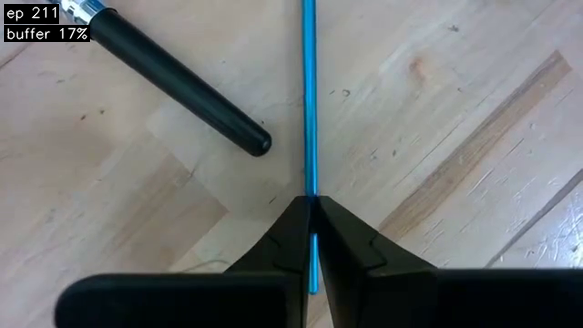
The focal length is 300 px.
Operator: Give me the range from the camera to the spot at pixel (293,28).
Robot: ~10.4 cm.
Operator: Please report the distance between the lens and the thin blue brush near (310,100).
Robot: ~10.4 cm.
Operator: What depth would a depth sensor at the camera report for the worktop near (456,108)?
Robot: ~11.2 cm.
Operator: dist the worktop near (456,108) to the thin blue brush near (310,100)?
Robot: ~5.7 cm.
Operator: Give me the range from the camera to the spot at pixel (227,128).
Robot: ~9.7 cm.
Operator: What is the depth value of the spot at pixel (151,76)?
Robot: ~9.4 cm.
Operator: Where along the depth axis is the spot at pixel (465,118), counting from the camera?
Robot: ~11.2 cm.
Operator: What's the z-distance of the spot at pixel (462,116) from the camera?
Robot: ~11.2 cm.
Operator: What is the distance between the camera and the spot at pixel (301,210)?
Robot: ~9.3 cm.
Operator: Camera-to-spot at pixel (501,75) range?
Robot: ~11.3 cm.
